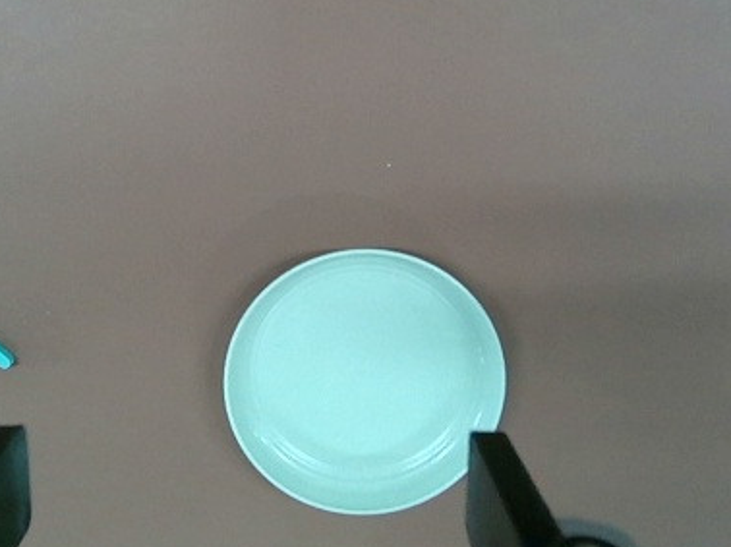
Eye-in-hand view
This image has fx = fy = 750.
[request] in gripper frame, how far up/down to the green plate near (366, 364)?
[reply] down by 0.122 m
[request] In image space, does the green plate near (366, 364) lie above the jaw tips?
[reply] yes
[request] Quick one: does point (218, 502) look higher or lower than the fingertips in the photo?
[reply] lower
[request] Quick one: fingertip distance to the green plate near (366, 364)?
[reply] 0.394 m
